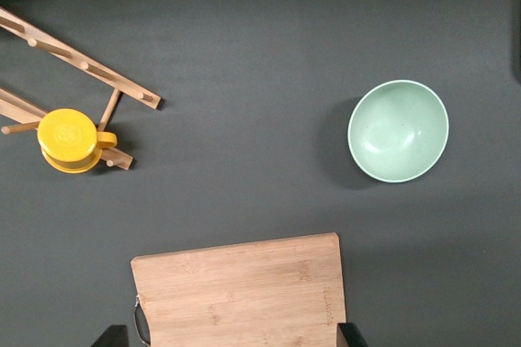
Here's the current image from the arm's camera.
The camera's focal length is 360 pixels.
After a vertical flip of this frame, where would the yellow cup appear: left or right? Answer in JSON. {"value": "left"}
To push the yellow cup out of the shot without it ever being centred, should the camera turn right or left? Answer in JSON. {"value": "right"}
